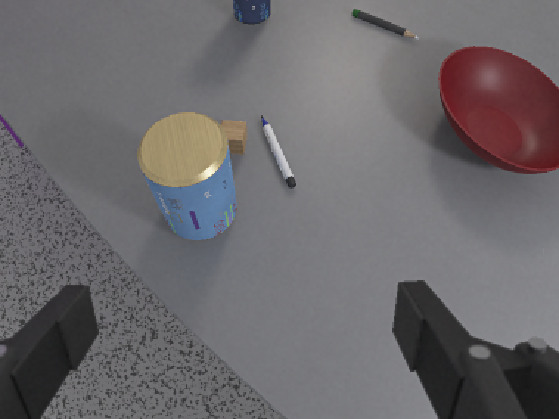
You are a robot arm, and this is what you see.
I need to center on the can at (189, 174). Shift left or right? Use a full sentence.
In the photo, the can at (189, 174) is found to the left of the gripper.
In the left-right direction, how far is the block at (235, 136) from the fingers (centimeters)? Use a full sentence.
Relative to the jaws, the side-to-side position of the block at (235, 136) is 2.8 centimeters to the left.
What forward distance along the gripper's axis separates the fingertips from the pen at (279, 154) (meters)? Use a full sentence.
In the gripper's forward direction, the gap from the tips to the pen at (279, 154) measures 0.337 meters.
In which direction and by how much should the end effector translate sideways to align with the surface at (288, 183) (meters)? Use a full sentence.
The horizontal offset in the image from the tool tip to the surface at (288, 183) is 0.026 meters to the right.
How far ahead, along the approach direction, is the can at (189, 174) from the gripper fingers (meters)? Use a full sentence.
Along the tool axis, the can at (189, 174) sits beyond the tool tip by 0.203 meters.
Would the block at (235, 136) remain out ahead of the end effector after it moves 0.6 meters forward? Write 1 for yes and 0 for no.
0
